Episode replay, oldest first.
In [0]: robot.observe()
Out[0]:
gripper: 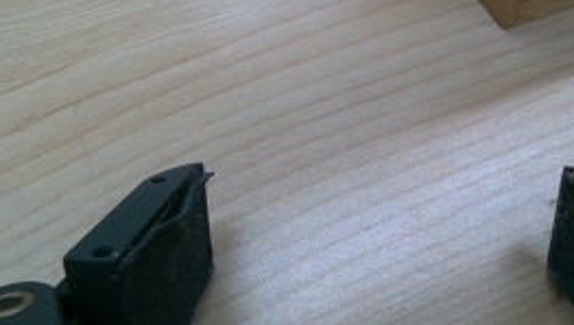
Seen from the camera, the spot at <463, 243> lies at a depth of 103 mm.
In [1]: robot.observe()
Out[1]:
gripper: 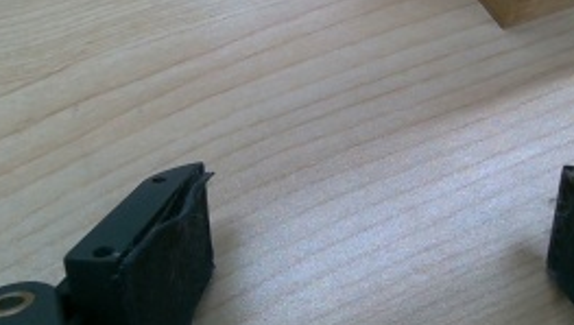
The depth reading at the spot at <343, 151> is 117 mm.
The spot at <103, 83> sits 135 mm from the camera.
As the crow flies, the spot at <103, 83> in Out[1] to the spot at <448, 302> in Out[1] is 105 mm.
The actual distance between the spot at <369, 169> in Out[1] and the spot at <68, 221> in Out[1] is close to 72 mm.
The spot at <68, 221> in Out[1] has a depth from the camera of 115 mm.
